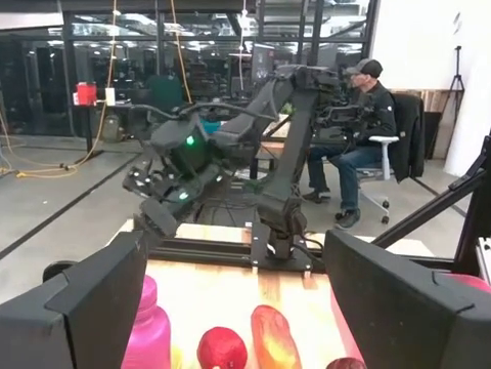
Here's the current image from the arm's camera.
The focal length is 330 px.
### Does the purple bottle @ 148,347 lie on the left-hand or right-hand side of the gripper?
Left

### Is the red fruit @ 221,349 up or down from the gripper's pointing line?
Down

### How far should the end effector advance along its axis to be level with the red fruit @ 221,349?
About 23.2 cm

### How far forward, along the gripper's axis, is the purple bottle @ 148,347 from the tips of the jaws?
About 17.4 cm

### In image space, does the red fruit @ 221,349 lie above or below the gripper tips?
Below

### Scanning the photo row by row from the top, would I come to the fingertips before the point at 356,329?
Yes

